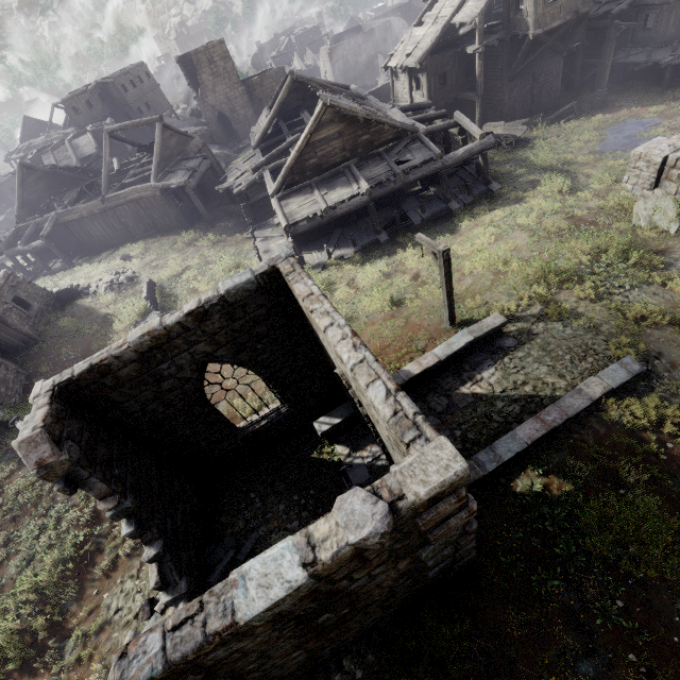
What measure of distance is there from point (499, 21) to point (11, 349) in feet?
125

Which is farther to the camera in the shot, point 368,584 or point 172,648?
point 368,584

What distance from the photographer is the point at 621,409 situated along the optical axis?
7.69m

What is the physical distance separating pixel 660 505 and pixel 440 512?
5545mm

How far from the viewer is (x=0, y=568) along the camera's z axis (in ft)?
31.7

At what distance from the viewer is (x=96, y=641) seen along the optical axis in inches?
319

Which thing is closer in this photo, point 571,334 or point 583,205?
point 571,334

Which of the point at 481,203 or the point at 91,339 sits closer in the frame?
the point at 91,339

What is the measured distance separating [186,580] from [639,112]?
33.6 m

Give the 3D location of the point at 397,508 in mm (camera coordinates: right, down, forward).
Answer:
(599, 1741, 3516)

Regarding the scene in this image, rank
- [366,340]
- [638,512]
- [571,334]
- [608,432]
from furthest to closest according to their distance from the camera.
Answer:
[366,340] → [571,334] → [608,432] → [638,512]

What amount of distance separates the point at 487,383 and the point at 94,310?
20.2 metres

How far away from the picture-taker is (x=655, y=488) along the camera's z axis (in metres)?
6.47

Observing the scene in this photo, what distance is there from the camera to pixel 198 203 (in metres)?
24.3

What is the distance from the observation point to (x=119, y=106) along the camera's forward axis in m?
45.3

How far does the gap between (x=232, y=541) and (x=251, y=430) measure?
286cm

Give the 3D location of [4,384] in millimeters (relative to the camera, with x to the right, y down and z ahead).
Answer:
(-14065, 1850, 14266)

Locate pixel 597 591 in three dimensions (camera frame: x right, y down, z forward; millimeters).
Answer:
(4449, 4339, 5871)

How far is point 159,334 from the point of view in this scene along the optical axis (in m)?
7.16

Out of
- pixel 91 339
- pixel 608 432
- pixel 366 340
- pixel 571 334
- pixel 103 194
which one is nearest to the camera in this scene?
pixel 608 432

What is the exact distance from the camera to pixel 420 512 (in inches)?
146

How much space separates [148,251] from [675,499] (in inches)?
1116

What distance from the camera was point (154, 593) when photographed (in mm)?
8570
